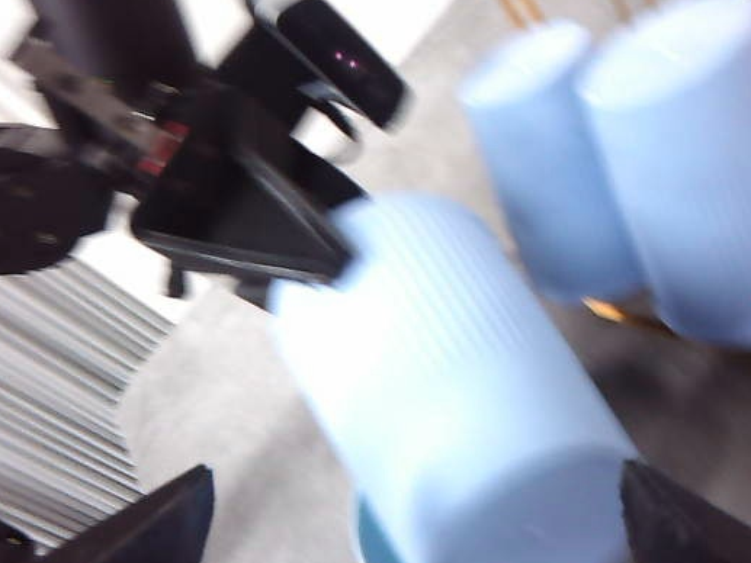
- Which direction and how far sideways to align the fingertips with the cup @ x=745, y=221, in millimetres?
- It comes to 107 mm right.
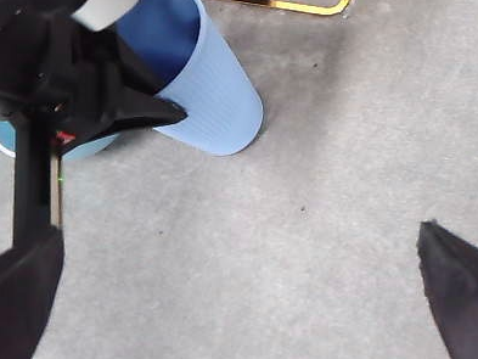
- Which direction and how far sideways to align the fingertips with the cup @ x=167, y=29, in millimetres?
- It comes to 44 mm left.
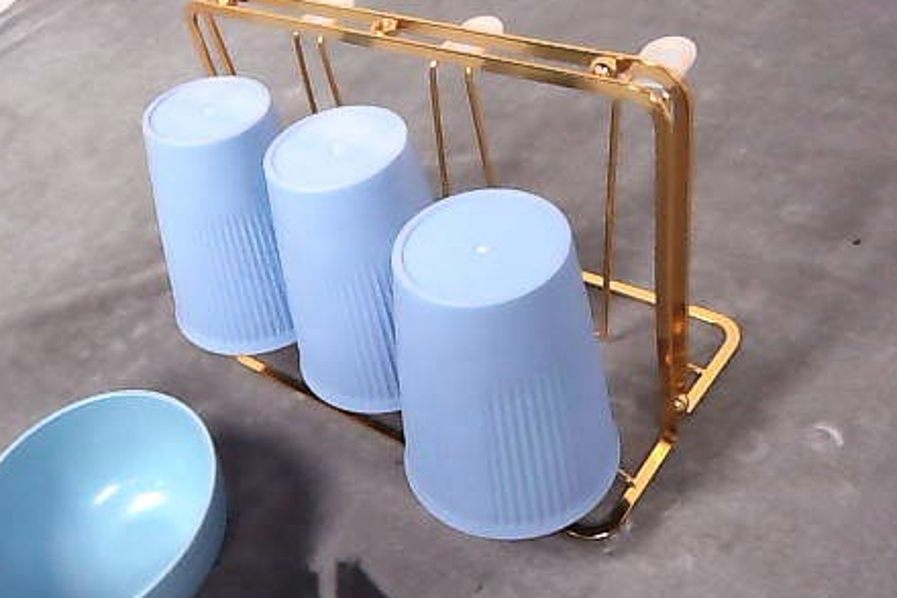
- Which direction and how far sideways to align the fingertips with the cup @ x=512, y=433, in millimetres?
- It comes to 61 mm right.
